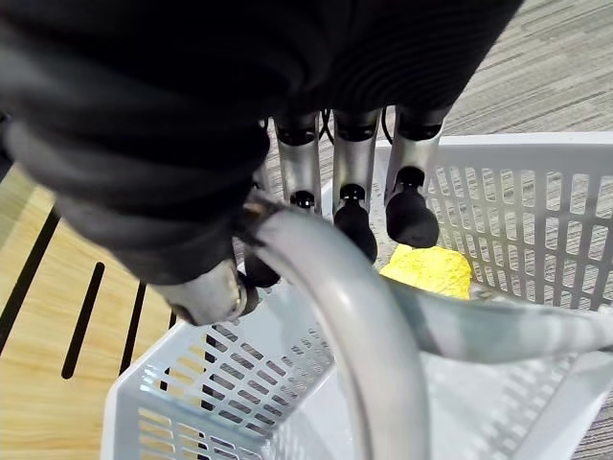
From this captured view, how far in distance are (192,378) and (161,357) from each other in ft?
0.13

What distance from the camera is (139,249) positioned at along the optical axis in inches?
2.66

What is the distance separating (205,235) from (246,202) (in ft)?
0.06

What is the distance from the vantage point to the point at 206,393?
1.031ft

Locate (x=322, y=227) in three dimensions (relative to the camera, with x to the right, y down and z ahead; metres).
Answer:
(0.006, -0.004, 0.079)

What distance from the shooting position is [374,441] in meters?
0.07

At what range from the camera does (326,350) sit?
372mm

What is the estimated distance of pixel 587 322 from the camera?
15.7 centimetres

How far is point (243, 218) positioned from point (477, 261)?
1.039 feet

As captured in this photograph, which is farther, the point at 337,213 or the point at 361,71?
the point at 337,213

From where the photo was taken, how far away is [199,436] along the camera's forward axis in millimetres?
304

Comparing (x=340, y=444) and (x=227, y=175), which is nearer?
(x=227, y=175)

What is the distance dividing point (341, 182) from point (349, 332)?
8.5 cm

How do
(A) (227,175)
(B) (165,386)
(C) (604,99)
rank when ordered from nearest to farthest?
(A) (227,175)
(B) (165,386)
(C) (604,99)

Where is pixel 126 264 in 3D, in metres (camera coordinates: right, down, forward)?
(-0.044, 0.006, 0.075)

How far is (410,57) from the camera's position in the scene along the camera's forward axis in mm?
67

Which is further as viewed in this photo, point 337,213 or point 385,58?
point 337,213

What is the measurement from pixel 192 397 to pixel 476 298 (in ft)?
1.09

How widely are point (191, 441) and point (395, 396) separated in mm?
308

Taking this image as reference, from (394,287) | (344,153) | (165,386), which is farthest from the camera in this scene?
(165,386)

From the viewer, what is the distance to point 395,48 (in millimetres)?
64

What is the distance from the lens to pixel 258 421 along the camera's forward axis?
35.6 cm

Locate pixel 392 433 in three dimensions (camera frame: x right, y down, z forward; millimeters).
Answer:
(21, 44, 67)
